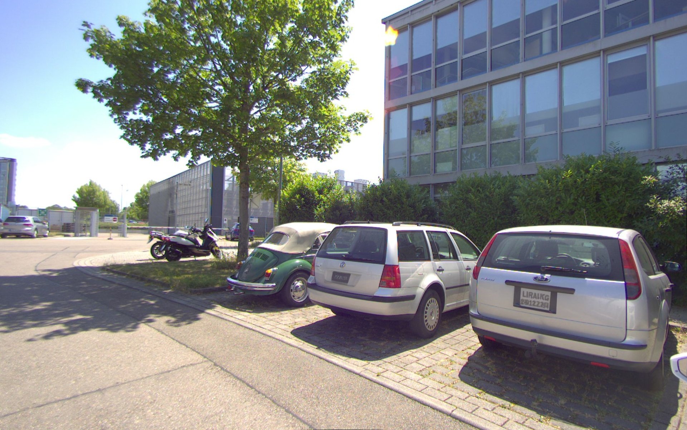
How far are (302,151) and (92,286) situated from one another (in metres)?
6.68

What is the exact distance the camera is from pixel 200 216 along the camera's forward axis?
44955 millimetres

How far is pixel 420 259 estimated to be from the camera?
15.8 ft

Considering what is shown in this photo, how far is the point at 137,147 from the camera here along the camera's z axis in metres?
10.1

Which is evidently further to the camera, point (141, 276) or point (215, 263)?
point (215, 263)

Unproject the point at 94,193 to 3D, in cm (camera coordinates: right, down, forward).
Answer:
(-5092, -463, 7126)

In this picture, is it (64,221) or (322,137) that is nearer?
(322,137)

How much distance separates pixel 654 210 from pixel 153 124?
11.7m

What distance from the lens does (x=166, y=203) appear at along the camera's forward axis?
58213mm

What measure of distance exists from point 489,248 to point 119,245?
1956cm

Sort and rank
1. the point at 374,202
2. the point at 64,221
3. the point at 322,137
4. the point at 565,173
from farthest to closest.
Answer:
1. the point at 64,221
2. the point at 374,202
3. the point at 322,137
4. the point at 565,173

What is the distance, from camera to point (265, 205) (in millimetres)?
48682

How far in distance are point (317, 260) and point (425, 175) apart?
36.8 ft

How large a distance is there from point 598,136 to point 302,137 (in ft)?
31.2

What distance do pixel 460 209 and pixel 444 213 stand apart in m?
0.58

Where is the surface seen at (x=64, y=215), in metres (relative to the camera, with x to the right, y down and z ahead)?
(-34.27, -0.20, 42.80)

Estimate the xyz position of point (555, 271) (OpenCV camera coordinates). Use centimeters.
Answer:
(192, 48, 324)

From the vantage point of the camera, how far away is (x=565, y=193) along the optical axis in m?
8.15

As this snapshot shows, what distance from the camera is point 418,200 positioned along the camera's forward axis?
11856 mm

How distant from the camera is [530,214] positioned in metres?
8.73

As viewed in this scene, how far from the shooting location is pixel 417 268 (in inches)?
179

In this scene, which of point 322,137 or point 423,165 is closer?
point 322,137

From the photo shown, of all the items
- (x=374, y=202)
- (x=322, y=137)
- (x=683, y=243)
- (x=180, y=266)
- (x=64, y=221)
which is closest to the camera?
(x=683, y=243)
